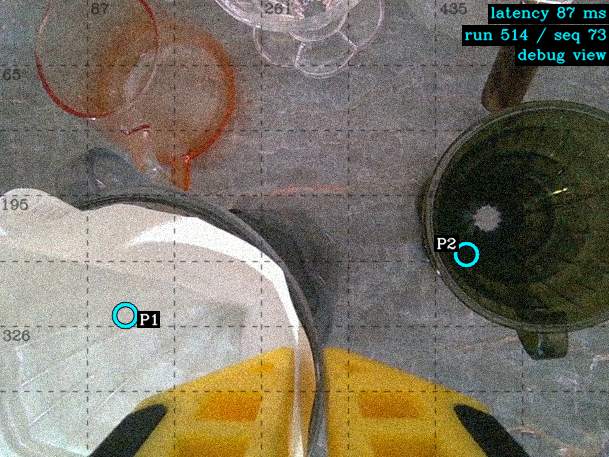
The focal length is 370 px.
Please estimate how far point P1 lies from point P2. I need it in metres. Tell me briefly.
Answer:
Estimated: 0.194 meters.
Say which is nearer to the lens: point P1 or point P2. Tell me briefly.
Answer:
Pretty sure it's point P1.
